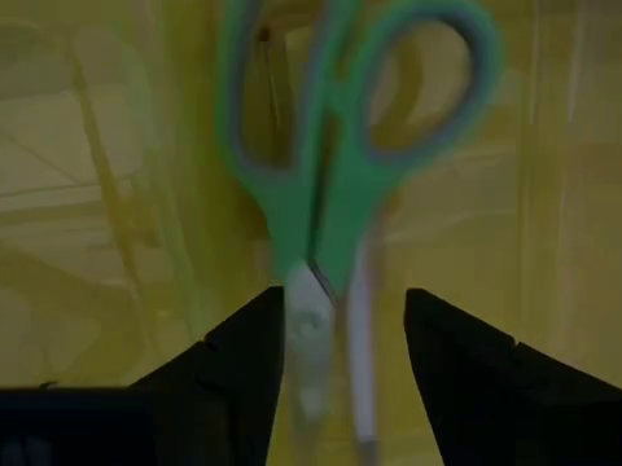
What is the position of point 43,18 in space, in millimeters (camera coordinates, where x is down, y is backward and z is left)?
(-60, -116, 74)

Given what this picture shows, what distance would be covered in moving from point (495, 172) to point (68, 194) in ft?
0.477

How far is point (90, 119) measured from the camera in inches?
4.89

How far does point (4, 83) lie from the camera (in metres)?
0.121

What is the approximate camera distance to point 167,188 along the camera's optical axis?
132mm

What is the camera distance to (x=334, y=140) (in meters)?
0.117

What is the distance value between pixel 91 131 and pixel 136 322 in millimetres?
67

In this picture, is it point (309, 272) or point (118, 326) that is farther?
point (118, 326)

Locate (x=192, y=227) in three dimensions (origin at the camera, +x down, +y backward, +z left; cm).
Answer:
(-0.2, -13.7, 3.9)

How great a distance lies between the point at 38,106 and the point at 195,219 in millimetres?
56

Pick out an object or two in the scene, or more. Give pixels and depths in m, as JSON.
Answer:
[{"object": "green-handled scissors", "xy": [334, 143], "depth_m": 0.117}, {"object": "thin pale pen", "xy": [358, 350], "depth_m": 0.158}]

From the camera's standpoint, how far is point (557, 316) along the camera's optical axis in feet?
0.584

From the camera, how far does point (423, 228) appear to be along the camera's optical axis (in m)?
0.152

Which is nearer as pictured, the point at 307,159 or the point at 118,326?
the point at 307,159

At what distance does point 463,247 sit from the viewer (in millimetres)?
159

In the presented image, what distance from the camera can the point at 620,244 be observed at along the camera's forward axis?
172 mm

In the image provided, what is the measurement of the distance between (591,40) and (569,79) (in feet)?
0.046

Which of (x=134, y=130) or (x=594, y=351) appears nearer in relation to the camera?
(x=134, y=130)
